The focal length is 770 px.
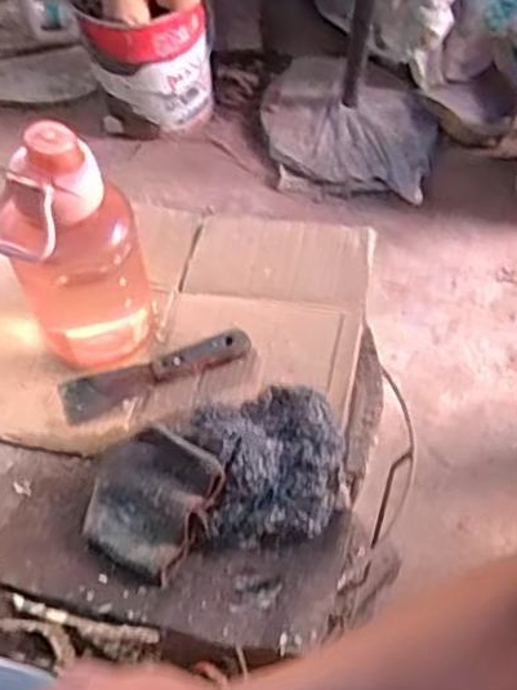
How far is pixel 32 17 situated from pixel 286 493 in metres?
1.98

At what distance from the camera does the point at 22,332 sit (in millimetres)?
806

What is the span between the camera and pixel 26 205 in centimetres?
63.6

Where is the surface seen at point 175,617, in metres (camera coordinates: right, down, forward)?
(-0.067, 0.226, 0.642)

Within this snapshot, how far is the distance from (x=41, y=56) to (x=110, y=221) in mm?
1752

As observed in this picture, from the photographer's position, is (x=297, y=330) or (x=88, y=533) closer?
(x=88, y=533)

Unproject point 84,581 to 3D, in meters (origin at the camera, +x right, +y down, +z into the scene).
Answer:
(-0.145, 0.201, 0.669)

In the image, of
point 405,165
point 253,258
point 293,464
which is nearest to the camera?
point 293,464

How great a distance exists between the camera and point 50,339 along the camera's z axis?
0.78m

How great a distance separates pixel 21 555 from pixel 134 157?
4.896 feet

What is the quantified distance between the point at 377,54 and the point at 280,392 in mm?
1524

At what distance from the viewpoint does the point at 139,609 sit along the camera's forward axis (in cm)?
65.1

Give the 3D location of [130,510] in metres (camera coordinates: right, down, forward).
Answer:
(-0.108, 0.144, 0.681)

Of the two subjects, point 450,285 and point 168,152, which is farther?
point 168,152

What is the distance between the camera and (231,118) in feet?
6.93

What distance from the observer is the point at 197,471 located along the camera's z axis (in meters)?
0.66

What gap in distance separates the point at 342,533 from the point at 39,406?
12.30 inches

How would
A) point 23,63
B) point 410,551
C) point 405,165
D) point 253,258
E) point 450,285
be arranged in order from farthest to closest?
point 23,63 → point 405,165 → point 450,285 → point 410,551 → point 253,258

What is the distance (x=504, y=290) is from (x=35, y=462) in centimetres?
130.1

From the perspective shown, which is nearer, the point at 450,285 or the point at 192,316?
the point at 192,316

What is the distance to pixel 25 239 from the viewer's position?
660 millimetres

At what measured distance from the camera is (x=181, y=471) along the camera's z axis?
0.67 metres

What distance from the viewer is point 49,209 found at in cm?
62.6
